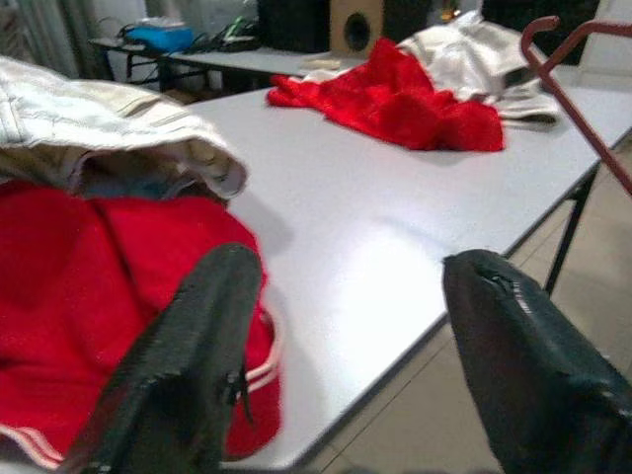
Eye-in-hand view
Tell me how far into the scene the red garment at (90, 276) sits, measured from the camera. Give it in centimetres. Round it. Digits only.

25

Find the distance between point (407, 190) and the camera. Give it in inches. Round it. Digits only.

18

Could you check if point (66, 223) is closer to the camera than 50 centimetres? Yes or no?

yes

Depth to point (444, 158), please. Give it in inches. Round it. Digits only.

21

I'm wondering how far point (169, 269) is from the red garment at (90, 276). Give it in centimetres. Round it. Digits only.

5

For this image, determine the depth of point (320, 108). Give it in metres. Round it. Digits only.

0.76

